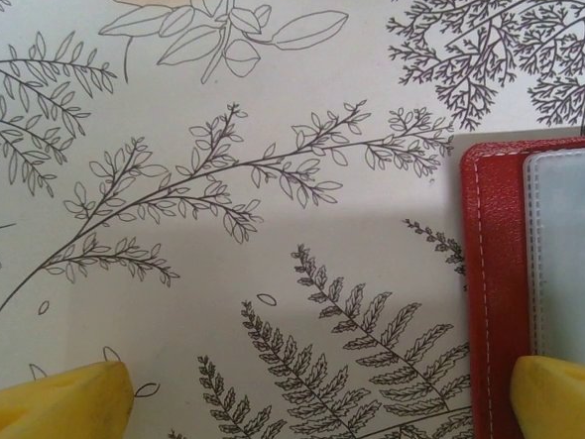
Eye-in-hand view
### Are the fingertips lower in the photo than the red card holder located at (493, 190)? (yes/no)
yes

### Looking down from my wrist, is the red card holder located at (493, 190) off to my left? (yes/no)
no

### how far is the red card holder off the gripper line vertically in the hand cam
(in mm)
41 mm up

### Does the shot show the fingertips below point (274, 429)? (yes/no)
no

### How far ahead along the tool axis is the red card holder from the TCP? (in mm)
21 mm

